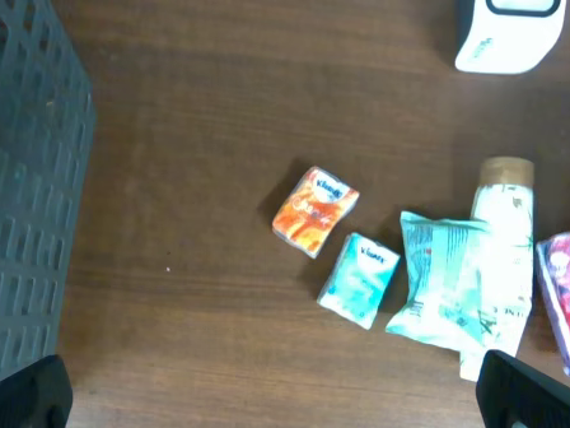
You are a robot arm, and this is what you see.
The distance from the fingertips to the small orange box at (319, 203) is 309 millimetres.
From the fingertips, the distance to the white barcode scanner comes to 447 millimetres.
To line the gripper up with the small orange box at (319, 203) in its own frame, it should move 40 millimetres to the right and 79 millimetres down.
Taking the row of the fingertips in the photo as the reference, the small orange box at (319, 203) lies above it.
